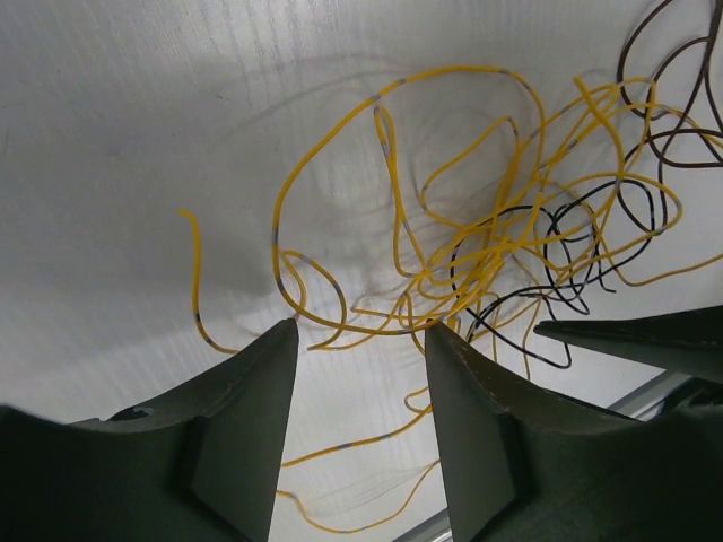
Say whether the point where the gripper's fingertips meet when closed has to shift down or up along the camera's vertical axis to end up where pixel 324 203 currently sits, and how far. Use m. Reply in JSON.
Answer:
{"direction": "up", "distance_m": 0.043}

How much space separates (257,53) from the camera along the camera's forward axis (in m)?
0.11

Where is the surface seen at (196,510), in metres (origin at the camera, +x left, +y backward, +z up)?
(0.023, -0.065, -0.033)

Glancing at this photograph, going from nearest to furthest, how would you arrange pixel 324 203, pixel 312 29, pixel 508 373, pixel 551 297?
pixel 508 373 < pixel 312 29 < pixel 324 203 < pixel 551 297

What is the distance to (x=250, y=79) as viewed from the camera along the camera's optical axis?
115mm

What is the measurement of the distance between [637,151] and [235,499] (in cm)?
21.0

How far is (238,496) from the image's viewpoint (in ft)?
0.27

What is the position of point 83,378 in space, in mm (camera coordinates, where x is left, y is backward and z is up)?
(86, -142, -30)

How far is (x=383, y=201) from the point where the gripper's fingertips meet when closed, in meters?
0.05

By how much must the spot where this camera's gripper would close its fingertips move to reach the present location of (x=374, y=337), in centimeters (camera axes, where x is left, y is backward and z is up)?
(-1.2, -3.8, -0.6)

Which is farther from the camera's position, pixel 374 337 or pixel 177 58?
pixel 374 337

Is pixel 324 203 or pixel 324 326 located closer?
pixel 324 203

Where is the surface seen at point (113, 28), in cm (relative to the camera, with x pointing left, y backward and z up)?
(5.3, -9.8, 5.8)

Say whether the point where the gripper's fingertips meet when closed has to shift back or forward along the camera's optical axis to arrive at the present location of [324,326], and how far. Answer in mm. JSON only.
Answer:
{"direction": "forward", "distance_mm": 23}

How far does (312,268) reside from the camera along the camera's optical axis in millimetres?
155

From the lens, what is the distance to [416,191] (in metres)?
0.15

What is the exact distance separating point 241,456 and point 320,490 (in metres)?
0.17

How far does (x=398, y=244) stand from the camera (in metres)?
0.17

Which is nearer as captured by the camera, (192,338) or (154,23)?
(154,23)

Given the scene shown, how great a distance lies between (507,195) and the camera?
174 mm

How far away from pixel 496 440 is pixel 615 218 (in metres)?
0.19

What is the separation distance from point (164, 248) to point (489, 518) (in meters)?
0.11

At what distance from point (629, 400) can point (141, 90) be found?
41.6 centimetres

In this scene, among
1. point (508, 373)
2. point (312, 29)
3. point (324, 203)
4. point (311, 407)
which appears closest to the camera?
point (508, 373)

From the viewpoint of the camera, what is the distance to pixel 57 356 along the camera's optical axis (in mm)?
134

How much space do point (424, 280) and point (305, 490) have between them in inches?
5.19

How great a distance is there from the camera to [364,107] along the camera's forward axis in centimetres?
13.1
